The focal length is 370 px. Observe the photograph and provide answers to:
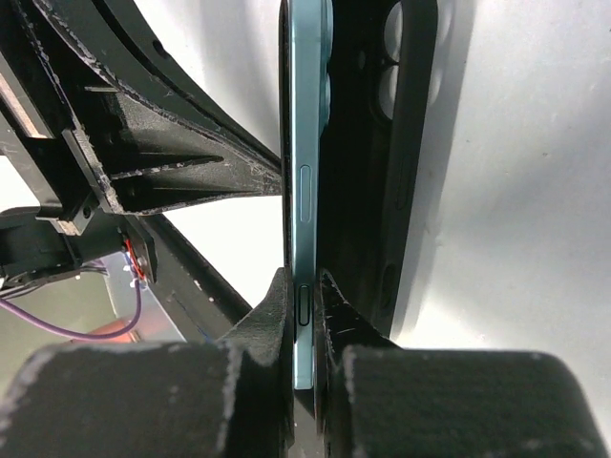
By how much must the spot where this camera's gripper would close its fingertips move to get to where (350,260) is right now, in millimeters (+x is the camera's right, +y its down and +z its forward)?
(19, -4, 15)

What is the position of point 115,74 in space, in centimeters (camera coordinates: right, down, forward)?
(-6.9, -5.6, 13.1)

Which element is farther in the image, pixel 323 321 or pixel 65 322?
pixel 65 322

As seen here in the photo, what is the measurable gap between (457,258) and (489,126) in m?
0.046

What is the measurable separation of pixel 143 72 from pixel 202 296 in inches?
9.78

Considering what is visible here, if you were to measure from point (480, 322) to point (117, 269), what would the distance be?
0.699 m

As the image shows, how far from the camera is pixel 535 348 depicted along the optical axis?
119 millimetres

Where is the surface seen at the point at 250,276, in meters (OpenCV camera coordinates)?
(-0.042, 0.032, 0.264)

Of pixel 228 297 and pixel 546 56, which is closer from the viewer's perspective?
pixel 546 56

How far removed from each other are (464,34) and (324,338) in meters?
0.093

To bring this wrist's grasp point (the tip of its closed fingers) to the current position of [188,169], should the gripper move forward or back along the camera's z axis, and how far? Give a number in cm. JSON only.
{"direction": "forward", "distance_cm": 2.6}

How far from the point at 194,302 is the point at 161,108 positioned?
0.273 m

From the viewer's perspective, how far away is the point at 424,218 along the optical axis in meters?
0.137

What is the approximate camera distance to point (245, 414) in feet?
0.118

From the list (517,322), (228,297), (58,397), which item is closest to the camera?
(58,397)

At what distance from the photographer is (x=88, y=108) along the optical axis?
142mm

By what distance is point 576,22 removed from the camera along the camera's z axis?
0.284ft

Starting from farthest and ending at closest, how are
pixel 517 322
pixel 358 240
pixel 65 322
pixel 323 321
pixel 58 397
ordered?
pixel 65 322
pixel 358 240
pixel 517 322
pixel 323 321
pixel 58 397

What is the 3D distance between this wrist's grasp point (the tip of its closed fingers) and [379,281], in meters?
0.030

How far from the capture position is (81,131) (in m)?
0.143

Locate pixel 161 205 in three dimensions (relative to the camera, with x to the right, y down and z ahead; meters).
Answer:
(-0.072, -0.013, 0.180)

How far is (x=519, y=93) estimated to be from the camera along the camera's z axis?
100 millimetres

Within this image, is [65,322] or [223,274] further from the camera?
[65,322]

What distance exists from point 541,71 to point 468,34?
2.3 cm

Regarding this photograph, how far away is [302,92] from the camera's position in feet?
0.320

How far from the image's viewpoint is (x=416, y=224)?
0.460 ft

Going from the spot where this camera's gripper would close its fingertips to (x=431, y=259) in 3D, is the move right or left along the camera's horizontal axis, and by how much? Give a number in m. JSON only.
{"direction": "right", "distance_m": 0.047}
